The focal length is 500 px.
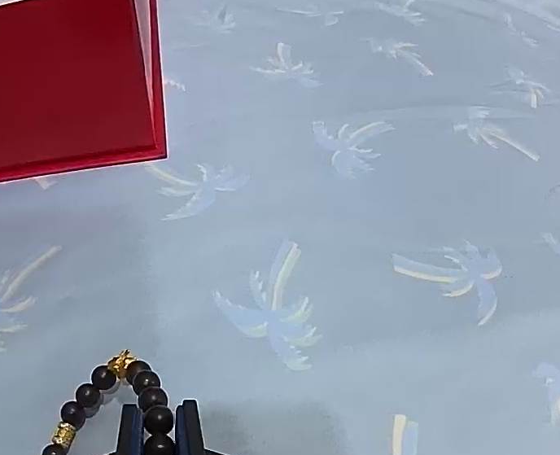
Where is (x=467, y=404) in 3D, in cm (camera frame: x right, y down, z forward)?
(6.9, 5.9, 16.4)

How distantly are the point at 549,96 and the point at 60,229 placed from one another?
1.105 feet

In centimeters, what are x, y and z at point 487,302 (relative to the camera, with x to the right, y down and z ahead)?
(8.7, 2.7, 19.5)

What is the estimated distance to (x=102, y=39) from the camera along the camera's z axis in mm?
194

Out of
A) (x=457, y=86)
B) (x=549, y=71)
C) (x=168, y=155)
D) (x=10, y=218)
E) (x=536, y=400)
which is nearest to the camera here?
(x=536, y=400)

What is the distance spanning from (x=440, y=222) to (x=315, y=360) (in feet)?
0.310

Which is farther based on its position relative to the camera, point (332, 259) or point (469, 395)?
point (332, 259)

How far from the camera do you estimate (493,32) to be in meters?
0.389

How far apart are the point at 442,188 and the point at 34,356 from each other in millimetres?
198

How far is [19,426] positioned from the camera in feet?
0.471

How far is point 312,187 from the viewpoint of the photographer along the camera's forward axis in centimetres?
23.3

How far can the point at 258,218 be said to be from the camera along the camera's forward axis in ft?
0.712

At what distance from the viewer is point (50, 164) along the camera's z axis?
0.771 ft

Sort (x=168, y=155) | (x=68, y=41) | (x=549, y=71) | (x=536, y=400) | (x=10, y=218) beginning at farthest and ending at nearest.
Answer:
(x=549, y=71)
(x=168, y=155)
(x=10, y=218)
(x=68, y=41)
(x=536, y=400)

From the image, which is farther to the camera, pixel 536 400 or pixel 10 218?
pixel 10 218

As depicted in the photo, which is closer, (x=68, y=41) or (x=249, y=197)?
(x=68, y=41)

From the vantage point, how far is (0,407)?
5.81 inches

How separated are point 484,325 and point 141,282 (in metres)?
0.137

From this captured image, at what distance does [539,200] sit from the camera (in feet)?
0.797

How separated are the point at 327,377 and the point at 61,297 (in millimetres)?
106

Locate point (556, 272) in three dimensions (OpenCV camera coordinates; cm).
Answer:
(13.1, 1.6, 21.0)

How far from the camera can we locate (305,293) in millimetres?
192

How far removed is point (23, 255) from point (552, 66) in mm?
409
